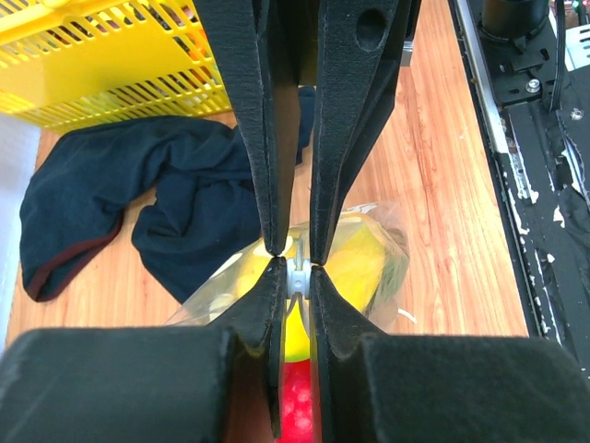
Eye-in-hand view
Q: Which is nearer in depth, the spot at 63,182 or the spot at 327,129?
A: The spot at 327,129
Q: farther from camera: the spot at 355,183 than the spot at 247,85? Answer yes or no.
A: Yes
Q: I'd like the distance from the camera to the spot at 448,187. Roughly is fine.
A: 39 cm
